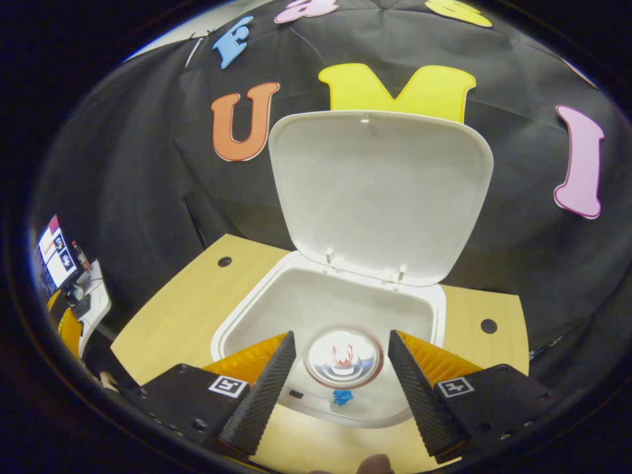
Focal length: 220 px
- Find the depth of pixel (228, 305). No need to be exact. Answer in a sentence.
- It's about 20 inches away.
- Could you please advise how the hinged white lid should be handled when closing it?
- Lower it gently, keeping the gripper clear
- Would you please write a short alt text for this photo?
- A robot gripper holds a round object above an open white bin, with colourful letters on a black cloth behind.
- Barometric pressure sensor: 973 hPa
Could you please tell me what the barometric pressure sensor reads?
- 973 hPa
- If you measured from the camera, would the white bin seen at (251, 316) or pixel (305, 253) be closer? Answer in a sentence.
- Pretty sure it's the white bin seen at (251, 316).
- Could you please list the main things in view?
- Open white bin, gripper jaws, wooden surface, colourful letters, black cloth, computer screen
